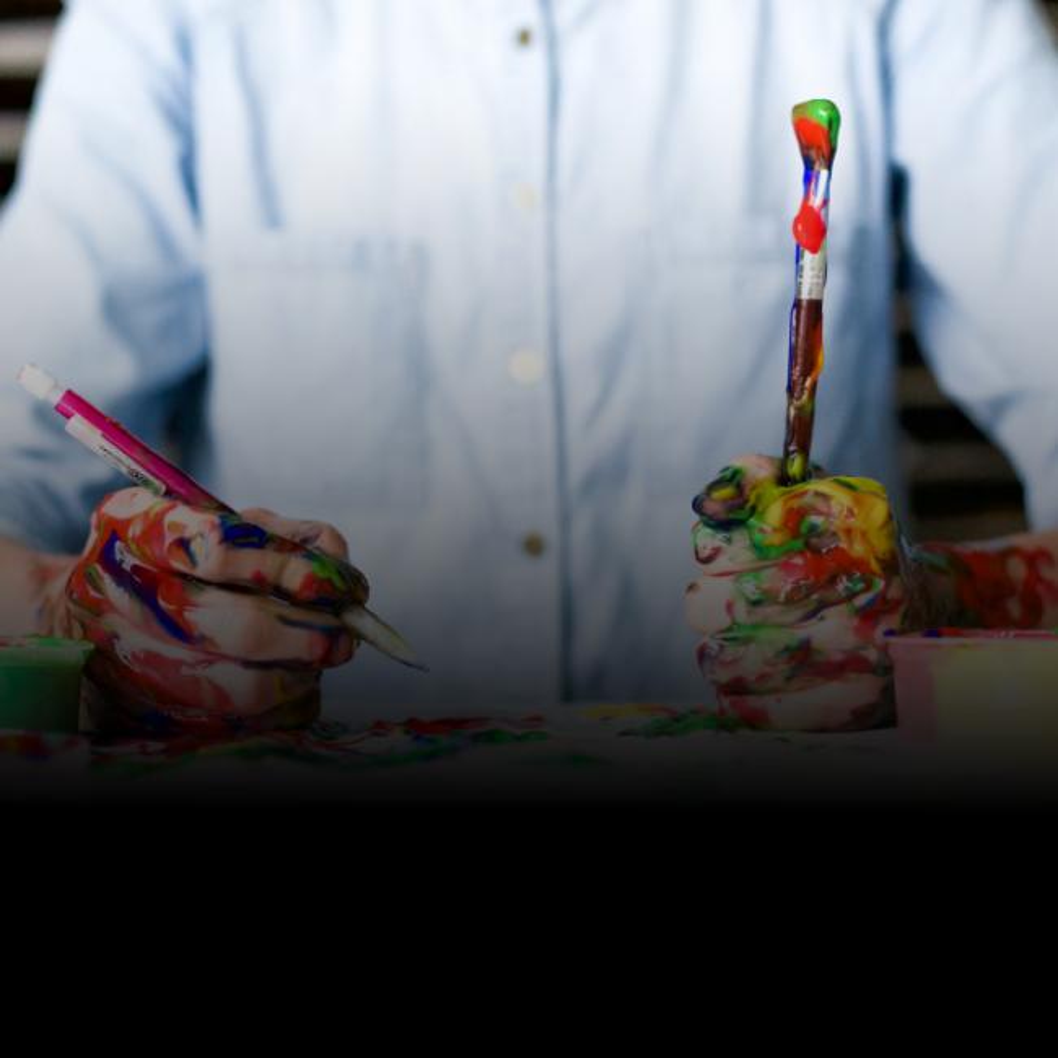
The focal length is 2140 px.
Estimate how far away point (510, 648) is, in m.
0.994
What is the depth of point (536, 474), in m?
0.990
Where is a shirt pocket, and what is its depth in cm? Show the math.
Location: (319, 370)
Edge pixels: (306, 240), (332, 510)
Size in pixels = √((332 - 306)² + (510 - 240)²) = 271 px
Real size ≈ 12.9 cm
Depth = focal length × real size / size in pixels = 2140 × 12.9 / 271 = 101.9 cm
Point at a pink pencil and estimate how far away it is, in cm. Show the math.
Location: (174, 487)
Edge pixels: (18, 373), (422, 666)
Size in pixels = √((422 - 18)² + (666 - 373)²) = 499 px
Real size ≈ 17.5 cm
Depth = focal length × real size / size in pixels = 2140 × 17.5 / 499 = 75.1 cm
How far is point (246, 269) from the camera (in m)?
1.021
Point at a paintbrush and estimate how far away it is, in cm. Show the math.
Location: (809, 282)
Edge pixels: (796, 484), (819, 100)
Size in pixels = √((819 - 796)² + (484 - 100)²) = 385 px
Real size ≈ 13.3 cm
Depth = focal length × real size / size in pixels = 2140 × 13.3 / 385 = 73.9 cm
